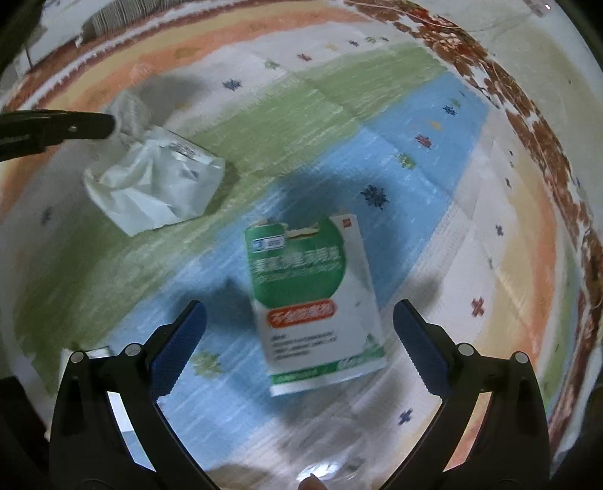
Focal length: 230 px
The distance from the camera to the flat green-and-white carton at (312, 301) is 125 mm.
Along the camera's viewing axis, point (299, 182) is 176 mm out.
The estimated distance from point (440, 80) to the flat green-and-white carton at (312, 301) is 450 mm.
